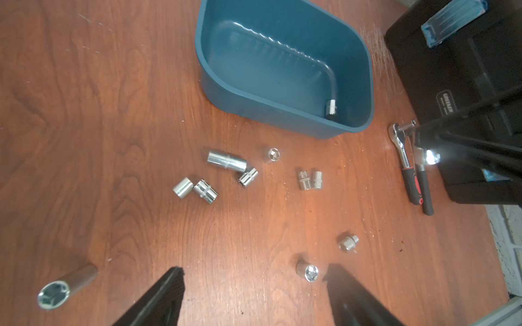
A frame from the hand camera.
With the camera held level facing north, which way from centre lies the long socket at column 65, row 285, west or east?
west
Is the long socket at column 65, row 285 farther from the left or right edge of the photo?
right
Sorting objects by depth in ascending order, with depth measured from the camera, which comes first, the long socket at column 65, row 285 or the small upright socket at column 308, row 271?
the long socket
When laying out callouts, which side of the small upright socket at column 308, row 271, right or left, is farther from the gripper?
right
